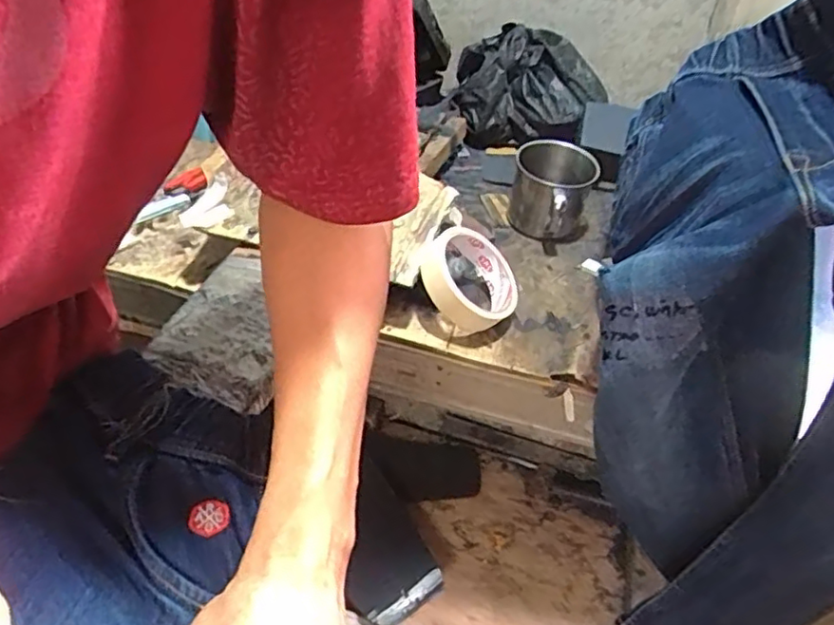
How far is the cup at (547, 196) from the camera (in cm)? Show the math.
Edges: (567, 142), (528, 237)
True size ≈ 10.6 cm
Size in pixels = √((567 - 528)² + (237 - 142)²) = 103 px
Focal length ≈ 630 px
Distance from the camera = focal length × true size / size in pixels = 630 × 10.6 / 103 = 64.8 cm
